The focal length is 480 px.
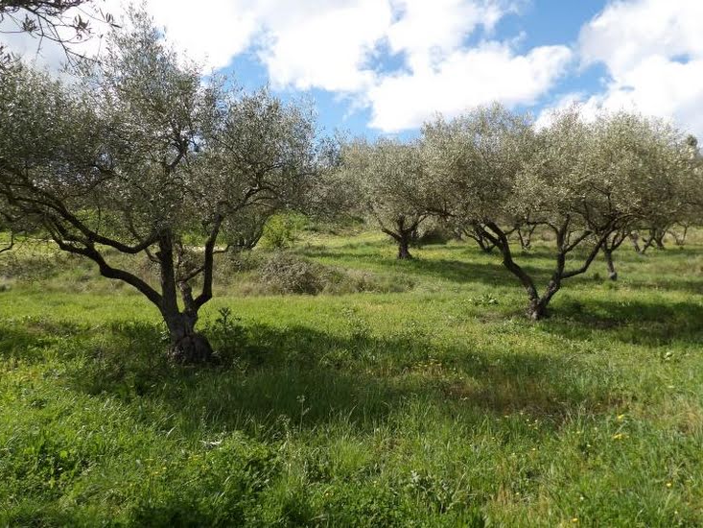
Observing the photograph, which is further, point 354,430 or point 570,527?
point 354,430

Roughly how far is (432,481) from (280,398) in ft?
10.7

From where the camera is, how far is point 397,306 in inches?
760

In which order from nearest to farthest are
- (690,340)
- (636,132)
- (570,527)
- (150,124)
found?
1. (570,527)
2. (150,124)
3. (690,340)
4. (636,132)

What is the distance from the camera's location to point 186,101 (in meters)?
10.6

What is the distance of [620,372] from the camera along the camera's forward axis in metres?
10.2

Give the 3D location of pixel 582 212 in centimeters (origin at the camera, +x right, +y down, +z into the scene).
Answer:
(868, -193, 1806)

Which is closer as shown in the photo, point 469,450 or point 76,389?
point 469,450

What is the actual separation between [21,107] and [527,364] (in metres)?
11.9

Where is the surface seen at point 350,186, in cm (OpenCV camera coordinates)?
(-3, -233, 1437)

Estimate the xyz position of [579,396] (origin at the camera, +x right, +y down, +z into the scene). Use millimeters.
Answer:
(4110, 2394, 8656)

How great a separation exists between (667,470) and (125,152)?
35.3 ft

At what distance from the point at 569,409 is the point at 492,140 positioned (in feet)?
47.7

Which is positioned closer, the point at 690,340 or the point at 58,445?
the point at 58,445

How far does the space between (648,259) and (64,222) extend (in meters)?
38.1

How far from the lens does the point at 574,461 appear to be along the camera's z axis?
236 inches

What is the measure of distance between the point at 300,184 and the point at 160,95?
384 centimetres

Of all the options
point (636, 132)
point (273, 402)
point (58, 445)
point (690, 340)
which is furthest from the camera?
point (636, 132)

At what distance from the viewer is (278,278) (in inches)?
953

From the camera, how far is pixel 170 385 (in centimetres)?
897

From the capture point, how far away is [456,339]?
13.9 metres

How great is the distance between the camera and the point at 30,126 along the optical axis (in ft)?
29.6

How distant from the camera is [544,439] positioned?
6666 mm
